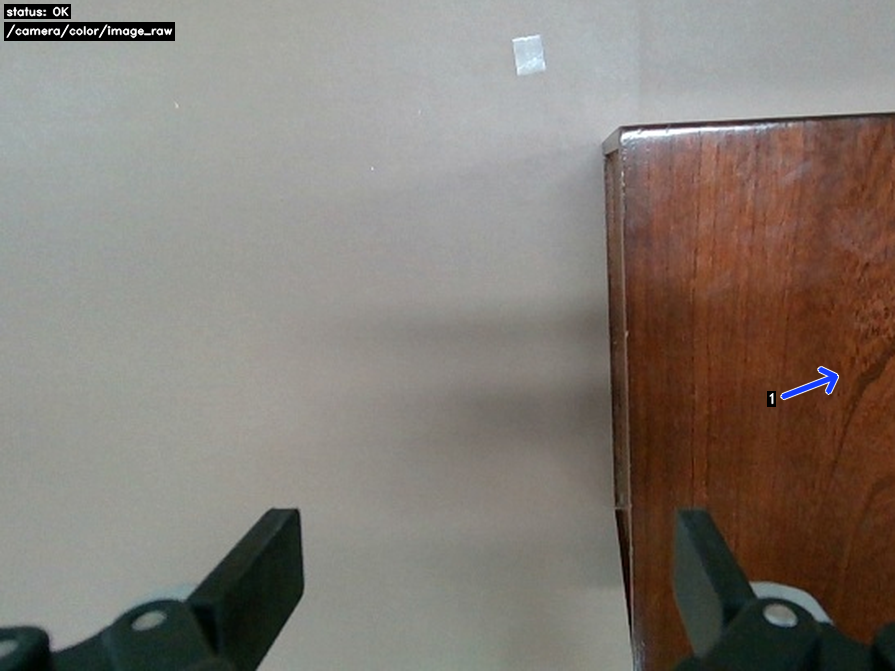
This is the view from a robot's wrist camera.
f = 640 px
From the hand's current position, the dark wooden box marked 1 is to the right.
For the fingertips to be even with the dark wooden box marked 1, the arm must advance 7.4 inches.
